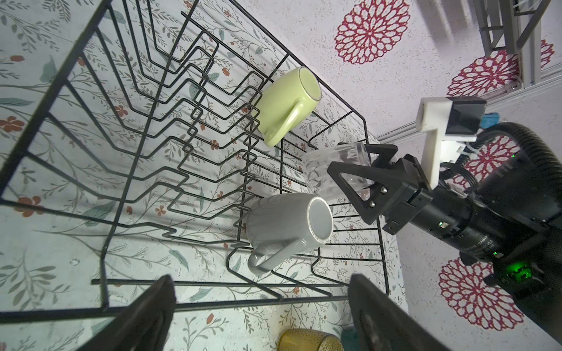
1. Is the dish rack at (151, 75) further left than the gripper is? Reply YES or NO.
YES.
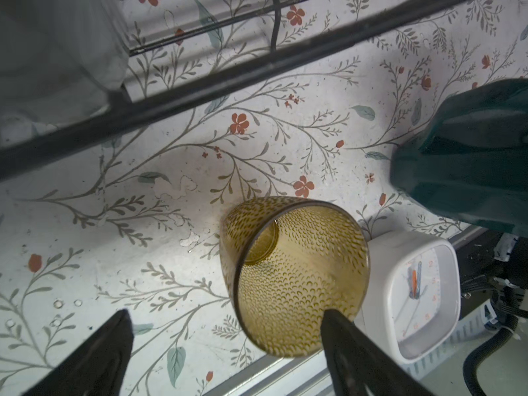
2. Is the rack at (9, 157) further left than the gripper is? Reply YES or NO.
YES.
